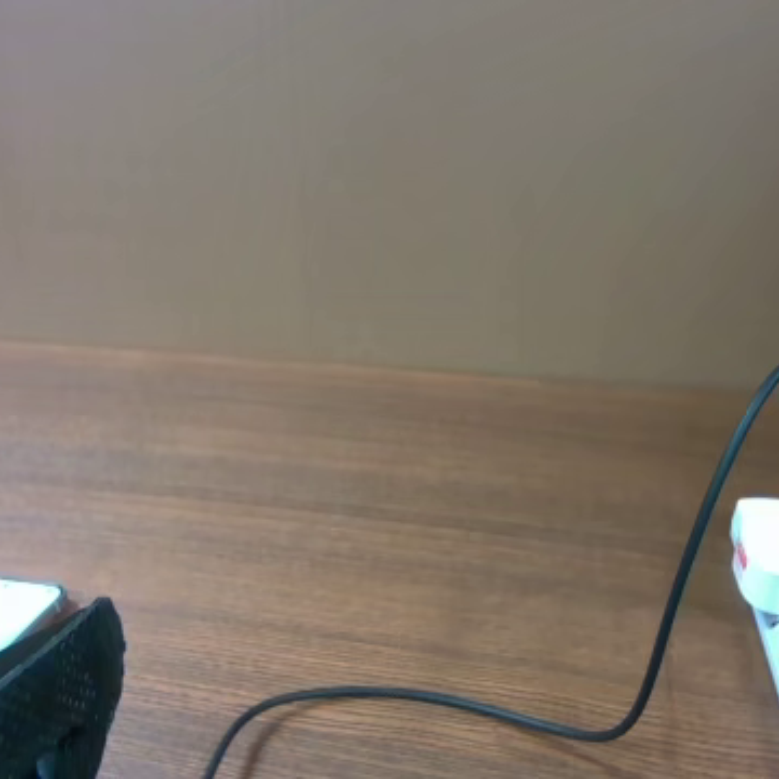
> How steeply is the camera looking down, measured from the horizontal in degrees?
25
